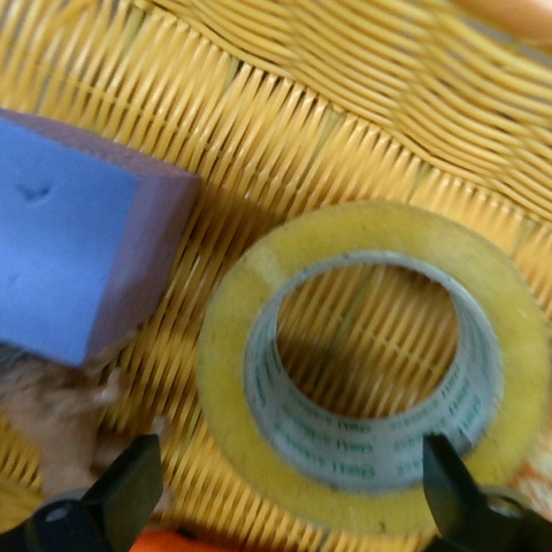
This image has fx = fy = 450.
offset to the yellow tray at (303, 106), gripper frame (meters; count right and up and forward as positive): 0.003, 0.125, 0.024
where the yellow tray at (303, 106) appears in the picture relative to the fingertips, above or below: above
